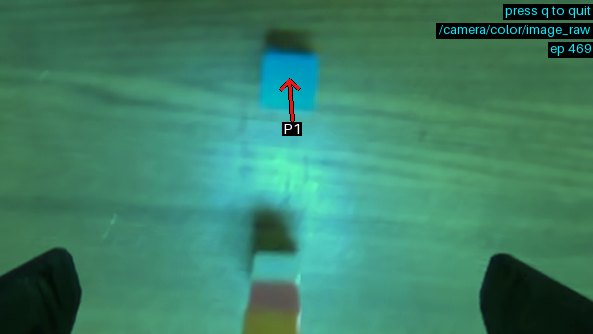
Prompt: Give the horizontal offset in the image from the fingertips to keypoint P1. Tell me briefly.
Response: 0.3 centimeters right.

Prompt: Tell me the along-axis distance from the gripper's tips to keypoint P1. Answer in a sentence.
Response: It's 13.1 centimeters.

